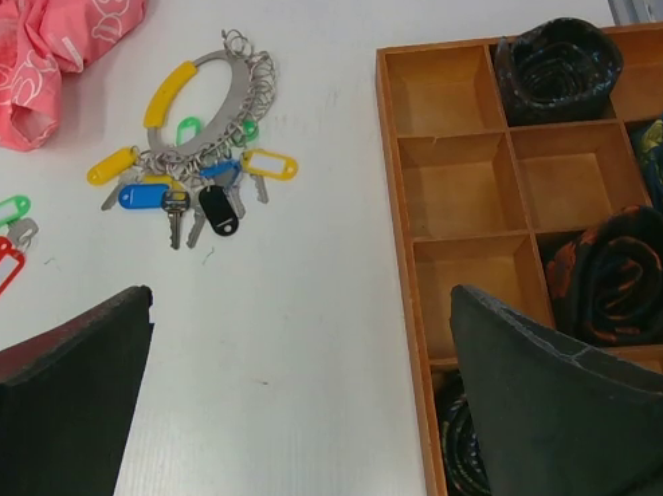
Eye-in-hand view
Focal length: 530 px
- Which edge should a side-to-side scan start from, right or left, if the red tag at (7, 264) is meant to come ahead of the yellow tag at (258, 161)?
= left
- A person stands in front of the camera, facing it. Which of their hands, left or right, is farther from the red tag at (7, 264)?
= left
